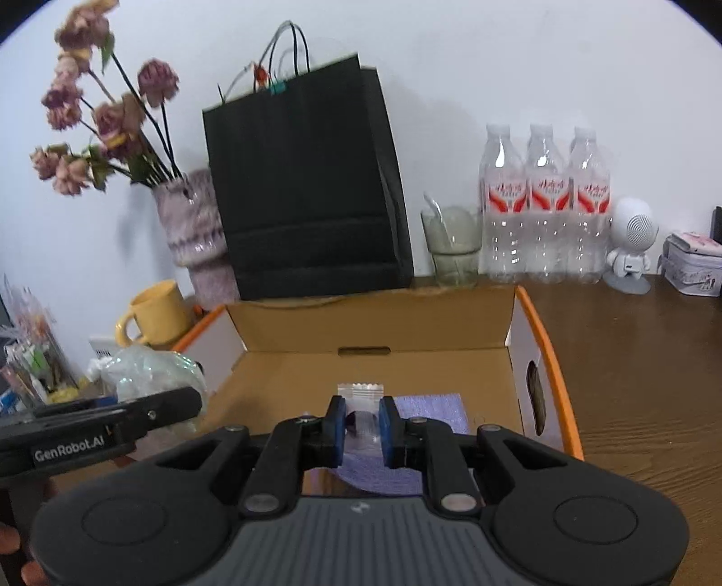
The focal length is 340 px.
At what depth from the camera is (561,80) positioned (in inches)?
12.27

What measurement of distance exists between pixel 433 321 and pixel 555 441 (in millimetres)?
185

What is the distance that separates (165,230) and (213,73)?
0.30 metres

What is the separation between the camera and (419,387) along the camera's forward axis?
1.004 ft

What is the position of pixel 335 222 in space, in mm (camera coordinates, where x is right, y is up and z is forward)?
(-35, 128, 409)

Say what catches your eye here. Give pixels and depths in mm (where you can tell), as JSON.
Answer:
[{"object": "glass", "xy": [451, 245]}, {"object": "small clear sachet", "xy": [361, 392]}, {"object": "purple cloth", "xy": [431, 408], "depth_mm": 263}]

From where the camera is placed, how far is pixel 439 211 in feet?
1.52

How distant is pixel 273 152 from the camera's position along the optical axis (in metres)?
0.38

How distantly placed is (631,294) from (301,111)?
0.51m

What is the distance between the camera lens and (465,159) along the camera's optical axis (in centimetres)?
42.6

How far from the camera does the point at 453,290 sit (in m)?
0.31

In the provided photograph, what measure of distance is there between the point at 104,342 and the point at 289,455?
4.223 ft

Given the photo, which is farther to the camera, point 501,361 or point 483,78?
point 483,78

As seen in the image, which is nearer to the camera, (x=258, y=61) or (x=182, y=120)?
(x=258, y=61)

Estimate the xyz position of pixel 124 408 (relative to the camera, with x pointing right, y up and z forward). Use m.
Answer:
(-0.105, -0.037, 0.117)

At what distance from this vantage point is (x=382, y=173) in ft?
1.19

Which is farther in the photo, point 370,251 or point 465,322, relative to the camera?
point 370,251

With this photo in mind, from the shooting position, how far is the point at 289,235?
437mm
